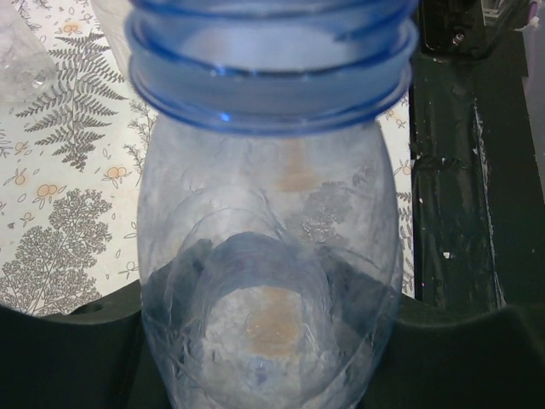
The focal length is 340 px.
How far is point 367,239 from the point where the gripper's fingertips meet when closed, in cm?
16.7

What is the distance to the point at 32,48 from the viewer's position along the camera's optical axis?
0.334 meters

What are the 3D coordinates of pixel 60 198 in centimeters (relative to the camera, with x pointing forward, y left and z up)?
(28.5, 17.7, 0.8)

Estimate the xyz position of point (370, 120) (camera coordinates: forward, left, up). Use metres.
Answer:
(0.344, -0.108, 0.090)

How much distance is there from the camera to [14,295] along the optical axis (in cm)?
25.8

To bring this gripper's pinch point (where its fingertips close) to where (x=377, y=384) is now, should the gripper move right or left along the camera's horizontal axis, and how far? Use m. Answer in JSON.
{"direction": "right", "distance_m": 0.023}

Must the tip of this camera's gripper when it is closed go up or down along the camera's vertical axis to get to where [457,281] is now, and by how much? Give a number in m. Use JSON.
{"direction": "down", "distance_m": 0.045}

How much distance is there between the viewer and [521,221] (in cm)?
30.0

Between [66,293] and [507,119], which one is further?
[507,119]

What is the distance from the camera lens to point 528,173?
317mm

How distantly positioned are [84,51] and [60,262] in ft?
0.705

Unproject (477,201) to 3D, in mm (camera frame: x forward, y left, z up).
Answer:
(306, -196, 6)

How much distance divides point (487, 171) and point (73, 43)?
1.413 feet

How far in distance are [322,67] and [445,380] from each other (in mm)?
366

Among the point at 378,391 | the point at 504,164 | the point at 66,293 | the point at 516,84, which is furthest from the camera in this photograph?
the point at 516,84

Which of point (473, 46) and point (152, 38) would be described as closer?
point (152, 38)

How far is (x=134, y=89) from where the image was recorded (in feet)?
1.057

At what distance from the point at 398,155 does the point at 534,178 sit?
0.434 feet

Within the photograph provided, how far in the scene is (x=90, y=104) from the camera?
317 mm

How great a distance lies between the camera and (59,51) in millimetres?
335

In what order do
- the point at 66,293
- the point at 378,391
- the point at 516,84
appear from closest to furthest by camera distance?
the point at 378,391 → the point at 66,293 → the point at 516,84

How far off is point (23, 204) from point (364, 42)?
37.7 cm

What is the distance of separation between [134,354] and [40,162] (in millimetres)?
299

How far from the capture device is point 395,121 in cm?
32.8

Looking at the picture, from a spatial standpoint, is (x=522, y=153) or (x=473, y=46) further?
(x=473, y=46)

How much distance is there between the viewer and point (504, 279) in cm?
28.2

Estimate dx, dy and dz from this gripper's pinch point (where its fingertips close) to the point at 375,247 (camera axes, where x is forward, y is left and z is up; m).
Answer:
(0.140, -0.097, -0.017)
